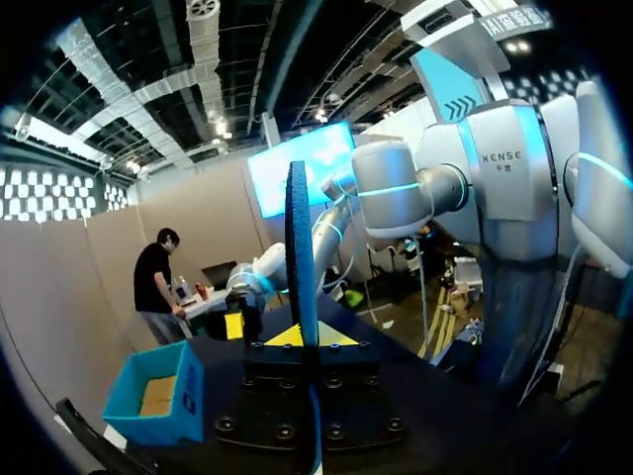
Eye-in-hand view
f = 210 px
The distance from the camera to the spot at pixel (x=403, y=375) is 435 mm.
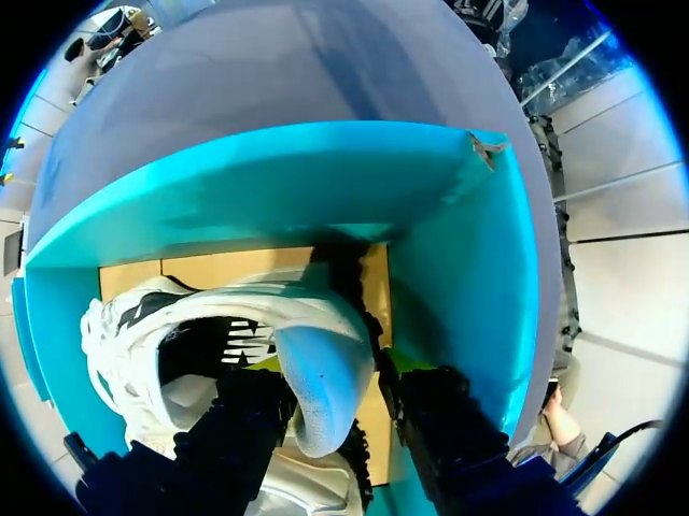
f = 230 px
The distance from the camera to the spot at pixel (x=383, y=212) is 89 mm.
